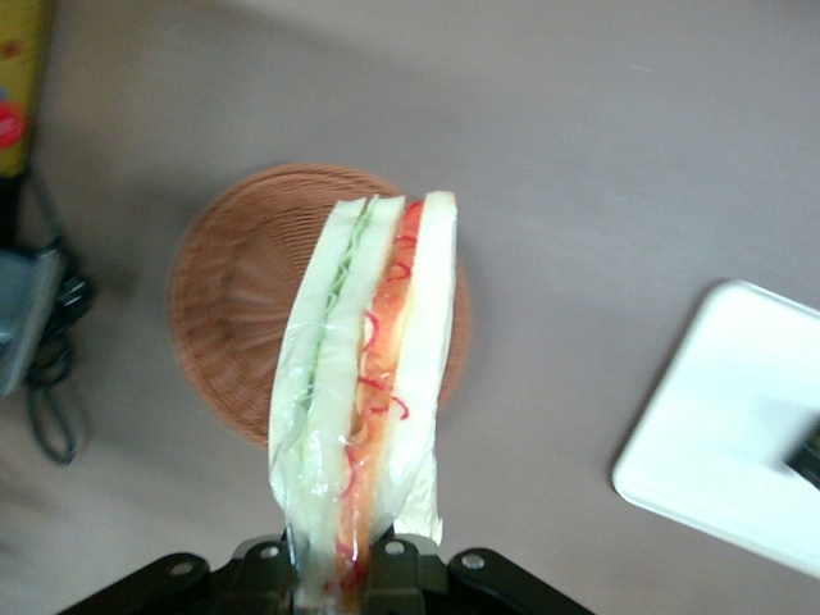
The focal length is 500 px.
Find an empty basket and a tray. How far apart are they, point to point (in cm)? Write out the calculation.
Empty basket: at (237, 301), depth ~ 52.0 cm
Tray: at (718, 434), depth ~ 53.2 cm
Gap across the image ~ 53.2 cm
Depth gap = 53.2 - 52.0 = 1.2 cm
Straight-line distance = sqrt(gap across the image**2 + depth gap**2) = sqrt(53.2**2 + 1.2**2) = 53.2 cm
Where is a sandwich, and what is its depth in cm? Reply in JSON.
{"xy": [364, 385], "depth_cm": 12.7}
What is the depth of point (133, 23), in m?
0.480
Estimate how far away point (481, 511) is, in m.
0.568
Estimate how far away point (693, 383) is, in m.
0.522
